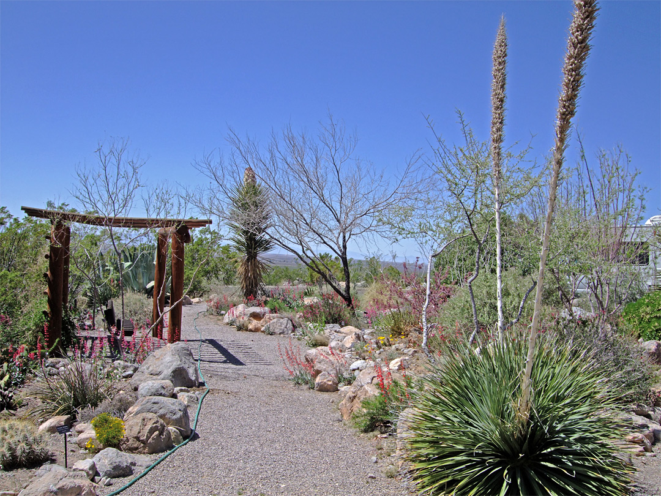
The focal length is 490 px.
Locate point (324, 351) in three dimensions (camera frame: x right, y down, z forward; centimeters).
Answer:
(-11, 179, 848)

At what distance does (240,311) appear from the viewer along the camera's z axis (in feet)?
44.9

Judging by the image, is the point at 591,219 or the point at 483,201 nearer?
the point at 483,201

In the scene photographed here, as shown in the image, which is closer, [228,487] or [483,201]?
[228,487]

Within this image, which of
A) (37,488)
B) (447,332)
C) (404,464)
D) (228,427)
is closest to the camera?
(37,488)

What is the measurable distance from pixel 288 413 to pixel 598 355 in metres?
3.98

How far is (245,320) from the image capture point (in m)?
13.2

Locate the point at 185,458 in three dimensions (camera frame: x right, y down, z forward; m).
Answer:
(-1.31, 1.90, 4.42)

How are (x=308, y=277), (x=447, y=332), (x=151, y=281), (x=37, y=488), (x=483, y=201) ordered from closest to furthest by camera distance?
(x=37, y=488)
(x=483, y=201)
(x=447, y=332)
(x=151, y=281)
(x=308, y=277)

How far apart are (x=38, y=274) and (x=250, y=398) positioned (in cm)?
714

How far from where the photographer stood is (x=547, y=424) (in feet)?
11.8

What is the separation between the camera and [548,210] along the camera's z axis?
3062mm

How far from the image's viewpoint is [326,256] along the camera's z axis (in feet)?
75.1

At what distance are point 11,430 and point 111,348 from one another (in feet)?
13.5

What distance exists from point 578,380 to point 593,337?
3.15 meters

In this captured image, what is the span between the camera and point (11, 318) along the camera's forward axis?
27.4 feet

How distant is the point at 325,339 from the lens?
35.4ft

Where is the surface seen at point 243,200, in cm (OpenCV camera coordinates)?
(-265, -145, 1498)

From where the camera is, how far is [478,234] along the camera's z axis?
7.60 meters

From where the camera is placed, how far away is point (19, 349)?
650cm

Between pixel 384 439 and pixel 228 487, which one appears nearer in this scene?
pixel 228 487

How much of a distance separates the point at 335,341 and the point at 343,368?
2.38 metres

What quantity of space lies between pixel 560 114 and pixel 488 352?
81.6 inches
